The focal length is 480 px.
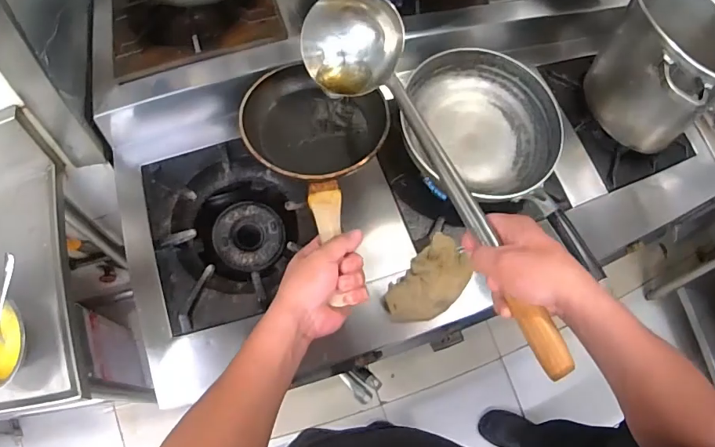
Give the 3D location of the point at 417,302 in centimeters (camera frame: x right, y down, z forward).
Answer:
(8.7, 11.7, 69.7)

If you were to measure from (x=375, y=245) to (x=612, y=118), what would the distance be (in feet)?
1.767

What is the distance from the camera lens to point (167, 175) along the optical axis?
793 mm

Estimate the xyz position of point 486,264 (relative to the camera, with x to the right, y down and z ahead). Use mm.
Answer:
(118, 38, 432)

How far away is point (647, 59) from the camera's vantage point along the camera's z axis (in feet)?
2.242

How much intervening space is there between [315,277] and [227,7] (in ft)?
1.969

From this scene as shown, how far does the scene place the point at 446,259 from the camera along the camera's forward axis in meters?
0.728

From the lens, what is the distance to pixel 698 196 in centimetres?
96.2

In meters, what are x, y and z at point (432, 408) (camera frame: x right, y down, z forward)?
(0.230, 0.573, 1.403)

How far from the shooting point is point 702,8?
2.361 ft

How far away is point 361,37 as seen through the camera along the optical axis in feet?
2.064

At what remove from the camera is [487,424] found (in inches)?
54.11

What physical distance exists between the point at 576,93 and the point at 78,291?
1302 millimetres

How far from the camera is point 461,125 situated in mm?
834

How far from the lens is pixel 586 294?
38.1cm
